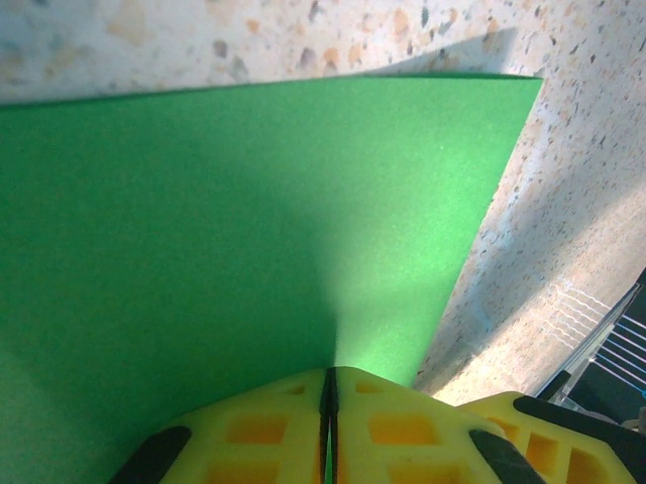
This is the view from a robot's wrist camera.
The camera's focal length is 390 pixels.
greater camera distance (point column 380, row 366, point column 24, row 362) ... Point column 380, row 366
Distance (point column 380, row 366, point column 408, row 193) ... 5.6 cm
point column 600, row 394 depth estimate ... 67.4 cm
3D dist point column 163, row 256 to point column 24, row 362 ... 2.0 cm
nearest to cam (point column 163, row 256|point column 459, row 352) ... Point column 163, row 256
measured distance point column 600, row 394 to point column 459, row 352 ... 70.7 cm
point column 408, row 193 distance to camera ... 7.5 cm
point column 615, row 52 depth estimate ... 10.9 cm
